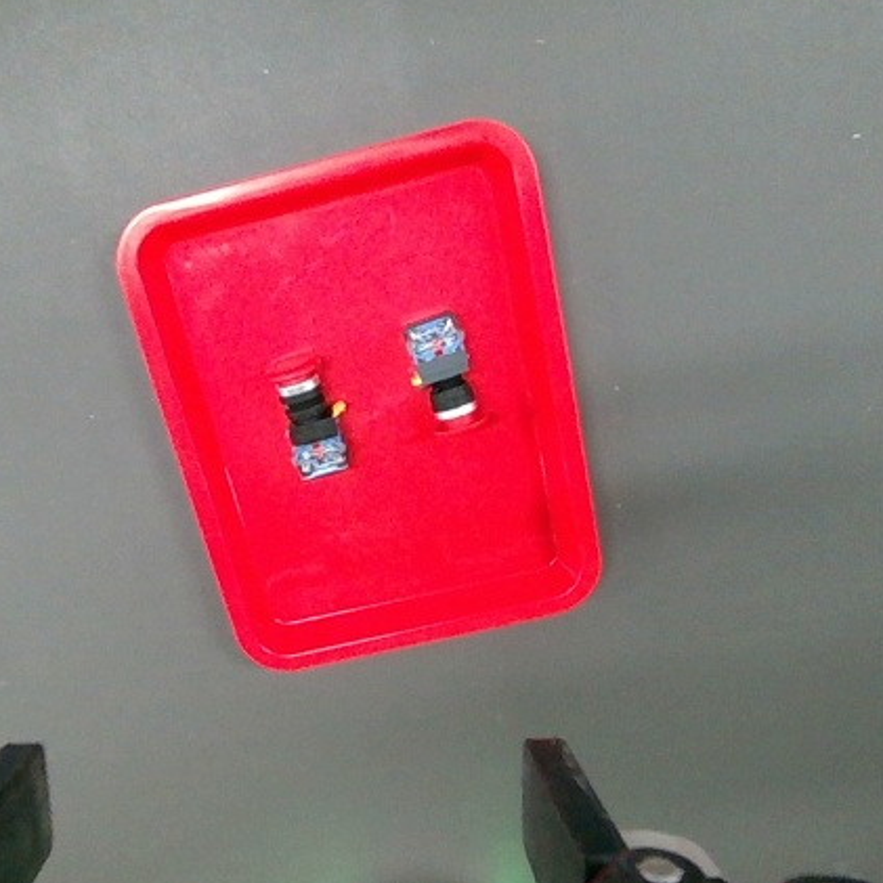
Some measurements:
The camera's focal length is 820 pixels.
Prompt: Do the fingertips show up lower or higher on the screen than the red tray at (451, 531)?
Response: Lower

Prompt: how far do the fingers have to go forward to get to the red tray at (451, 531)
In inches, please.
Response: 16.7 inches

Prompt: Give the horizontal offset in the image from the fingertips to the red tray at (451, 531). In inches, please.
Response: Right 3.6 inches

